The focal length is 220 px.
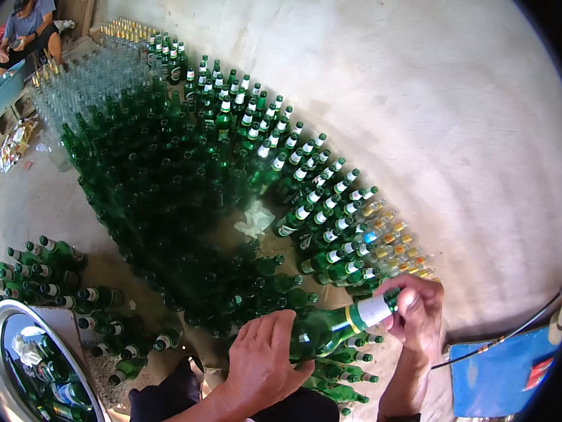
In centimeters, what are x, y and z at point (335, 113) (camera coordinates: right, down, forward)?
(22.3, -38.0, 77.3)

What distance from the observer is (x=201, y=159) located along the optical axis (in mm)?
698

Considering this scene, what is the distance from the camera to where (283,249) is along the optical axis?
84.3cm

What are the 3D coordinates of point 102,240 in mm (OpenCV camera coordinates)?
(-665, 116, 600)

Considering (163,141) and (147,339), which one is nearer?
(147,339)

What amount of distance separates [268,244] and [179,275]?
354 mm

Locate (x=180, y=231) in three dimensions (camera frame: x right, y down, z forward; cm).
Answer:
(-30.3, 6.3, 60.3)

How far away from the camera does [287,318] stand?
0.790 feet

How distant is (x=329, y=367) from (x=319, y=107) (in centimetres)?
97.0

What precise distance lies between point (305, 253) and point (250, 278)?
260 mm

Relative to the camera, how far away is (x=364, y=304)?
212 millimetres

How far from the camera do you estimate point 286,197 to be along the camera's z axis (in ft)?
2.738

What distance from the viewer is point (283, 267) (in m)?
0.828

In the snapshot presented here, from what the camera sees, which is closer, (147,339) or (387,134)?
(147,339)

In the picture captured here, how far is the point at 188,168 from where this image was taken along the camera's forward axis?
67.6 centimetres

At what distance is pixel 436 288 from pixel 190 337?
2.332 ft

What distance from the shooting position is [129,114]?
2.204 feet

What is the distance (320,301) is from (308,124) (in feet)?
2.462

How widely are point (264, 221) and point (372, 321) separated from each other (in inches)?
27.09

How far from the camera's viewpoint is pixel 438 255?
83.7cm
